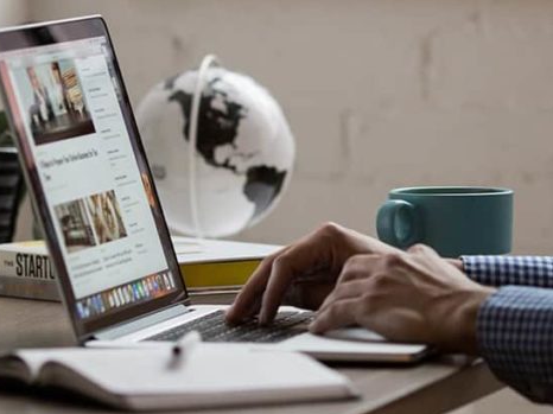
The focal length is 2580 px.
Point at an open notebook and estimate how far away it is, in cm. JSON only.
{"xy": [166, 377], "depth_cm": 162.4}
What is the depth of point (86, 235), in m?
1.845
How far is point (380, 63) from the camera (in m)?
2.873
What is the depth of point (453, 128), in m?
2.856
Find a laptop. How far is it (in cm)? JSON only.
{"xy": [119, 202], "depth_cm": 190.9}
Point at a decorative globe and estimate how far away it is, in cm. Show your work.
Pixel: (218, 151)
Endpoints: (194, 70), (237, 230)
Size in the image = sqrt((237 - 194)^2 + (230 - 70)^2) = 166 px
Actual size: about 15.8 cm
Depth = focal length * actual size / size in the image = 2580 * 15.8 / 166 = 245.6 cm
